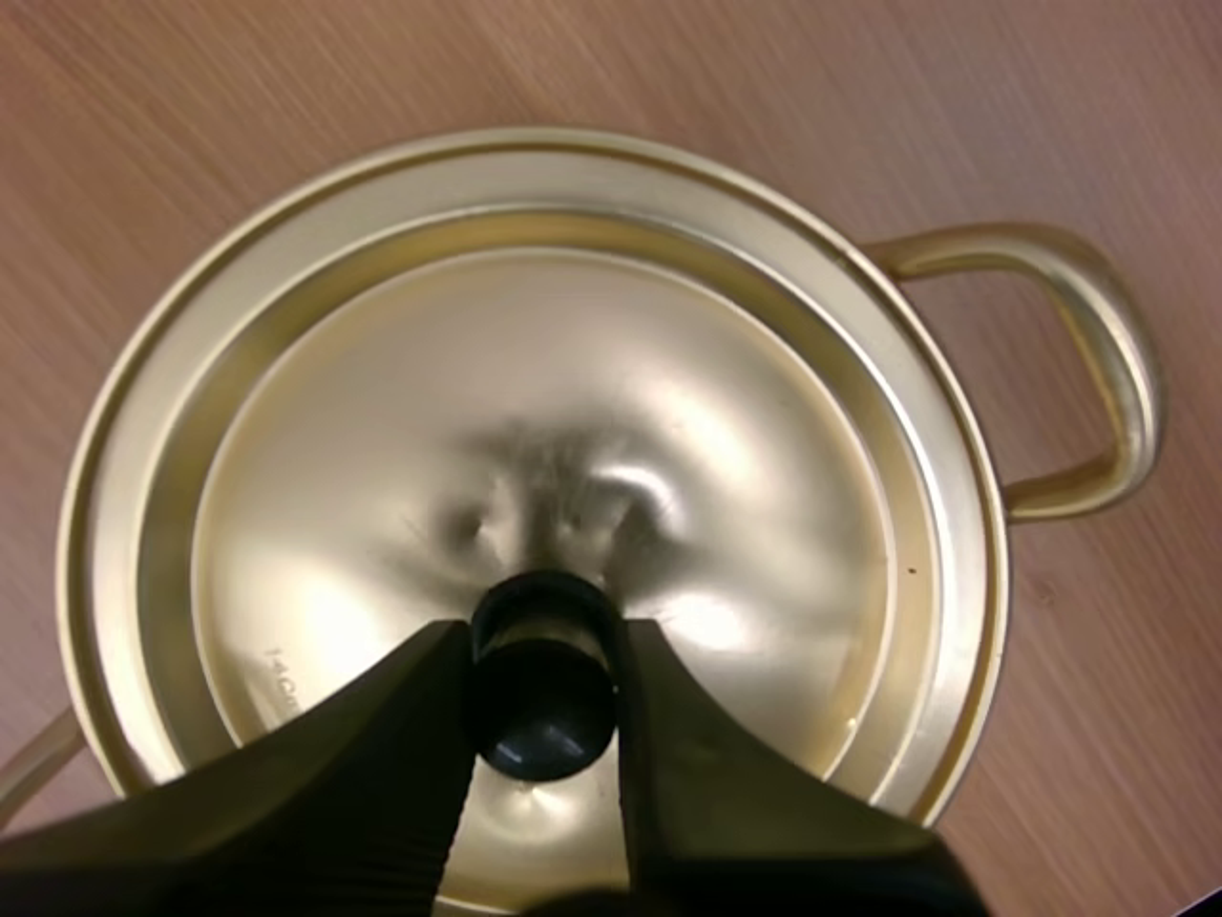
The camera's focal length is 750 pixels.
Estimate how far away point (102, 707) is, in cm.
12.9
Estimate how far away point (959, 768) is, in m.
0.138
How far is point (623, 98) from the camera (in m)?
0.183
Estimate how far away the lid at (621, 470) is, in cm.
12.8
